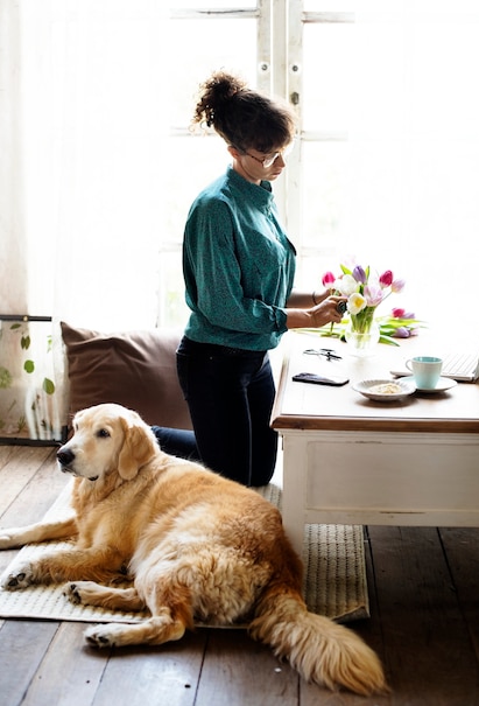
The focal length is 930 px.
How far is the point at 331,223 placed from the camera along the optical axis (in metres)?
3.72

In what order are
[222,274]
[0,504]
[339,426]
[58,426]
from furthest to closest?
1. [58,426]
2. [0,504]
3. [222,274]
4. [339,426]

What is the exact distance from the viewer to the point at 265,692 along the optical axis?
2.09m

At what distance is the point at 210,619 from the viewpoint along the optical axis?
7.60ft

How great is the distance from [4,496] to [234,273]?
47.9 inches

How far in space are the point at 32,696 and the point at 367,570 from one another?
3.47 ft

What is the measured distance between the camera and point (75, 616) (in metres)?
2.39

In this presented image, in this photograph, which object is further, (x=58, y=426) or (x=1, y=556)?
(x=58, y=426)

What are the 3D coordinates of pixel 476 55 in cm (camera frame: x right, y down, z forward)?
(87, -109, 342)

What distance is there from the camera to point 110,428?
263cm

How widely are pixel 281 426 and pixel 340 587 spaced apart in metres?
0.56

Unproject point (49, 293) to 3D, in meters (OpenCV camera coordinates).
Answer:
(-0.77, -0.24, 3.78)

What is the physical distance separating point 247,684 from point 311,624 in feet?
0.66

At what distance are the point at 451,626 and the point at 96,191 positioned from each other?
6.92 ft

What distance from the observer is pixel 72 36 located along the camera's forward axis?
350 cm

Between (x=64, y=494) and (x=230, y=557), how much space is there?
1116mm

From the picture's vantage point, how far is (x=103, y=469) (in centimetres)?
266

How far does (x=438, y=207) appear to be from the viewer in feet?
11.5

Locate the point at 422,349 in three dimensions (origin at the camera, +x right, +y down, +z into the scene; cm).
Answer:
(59, -1, 303)

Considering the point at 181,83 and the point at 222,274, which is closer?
the point at 222,274

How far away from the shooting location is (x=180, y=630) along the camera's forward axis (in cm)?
223

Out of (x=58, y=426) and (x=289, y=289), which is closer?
(x=289, y=289)

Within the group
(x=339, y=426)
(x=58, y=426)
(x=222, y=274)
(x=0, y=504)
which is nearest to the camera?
(x=339, y=426)
